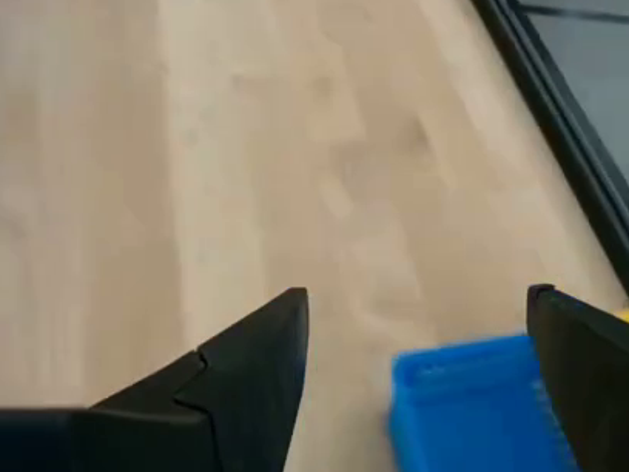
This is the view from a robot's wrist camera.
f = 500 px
Q: Determine whether the spot at pixel [626, 324] is positioned farther from the camera than the spot at pixel [514, 235]. Write 1 for yes and 0 for no.
A: 0
Q: Determine whether the spot at pixel [230, 235] is positioned farther from the camera than the spot at pixel [116, 71]. Write 1 for yes and 0 for no.
A: 0
Q: Determine whether the spot at pixel [566, 147] is positioned farther from the camera than the spot at pixel [6, 116]. Write 1 for yes and 0 for no.
A: 1
Q: Depth of the spot at pixel [409, 309] from the viewer, in centimetres?
A: Around 30.0 centimetres
Q: Estimate how far the spot at pixel [566, 147] lies from the spot at pixel [409, 309] in the physical scene. (in centimetres)
A: Around 20.3 centimetres
Q: Any idea how far the spot at pixel [514, 235] is from the spot at pixel [230, 235], in centimetres?
A: Around 19.6 centimetres
